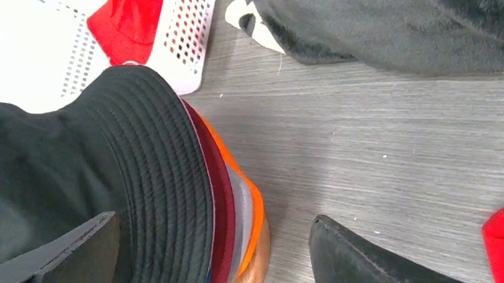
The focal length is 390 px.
Along where the gripper points, the separation between its tips and the black hat at (25, 171) is 2 in.
The lateral shift required before the jaws line up with the black hat at (25, 171) is 4 in to the left.
